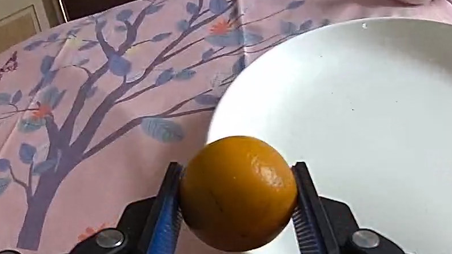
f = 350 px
- Where should a highlight box go to cover the white plate at (420,124), left or right?
- Right.
- If a marble started at the white plate at (420,124) and rolled straight toward the right edge of the photo, would it cross the photo's centre line?
- No.
